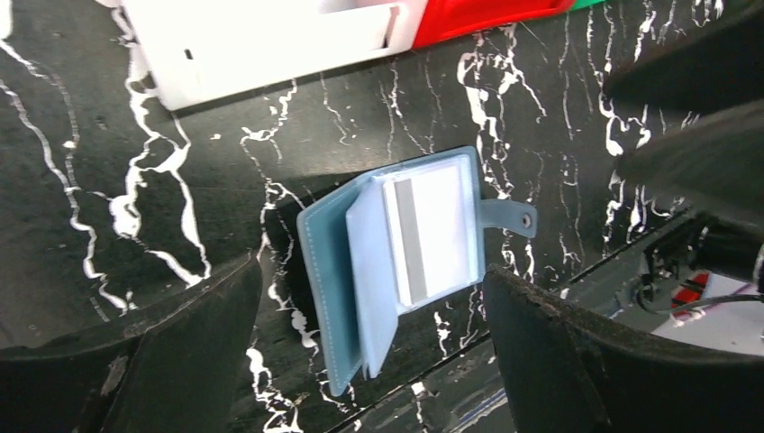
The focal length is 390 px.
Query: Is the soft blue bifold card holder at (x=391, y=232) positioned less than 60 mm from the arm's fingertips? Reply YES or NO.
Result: NO
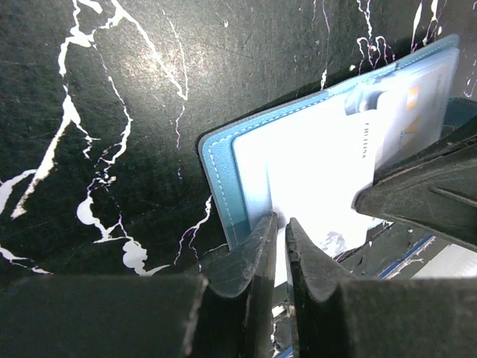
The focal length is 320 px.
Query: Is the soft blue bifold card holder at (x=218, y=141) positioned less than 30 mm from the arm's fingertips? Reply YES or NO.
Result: NO
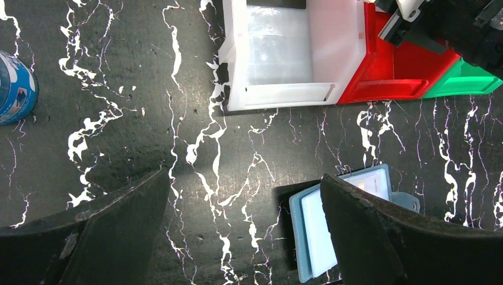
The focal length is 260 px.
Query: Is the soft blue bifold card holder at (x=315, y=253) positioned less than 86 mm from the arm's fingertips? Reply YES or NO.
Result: NO
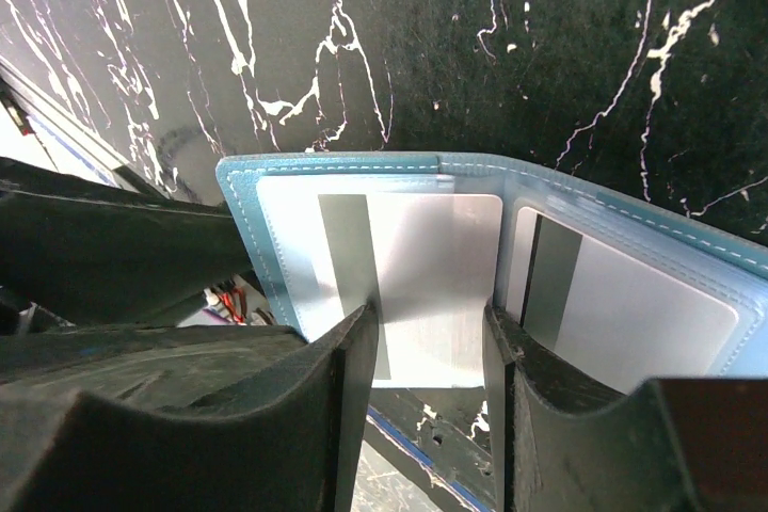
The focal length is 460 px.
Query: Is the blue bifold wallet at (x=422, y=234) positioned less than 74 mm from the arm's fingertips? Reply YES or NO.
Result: YES
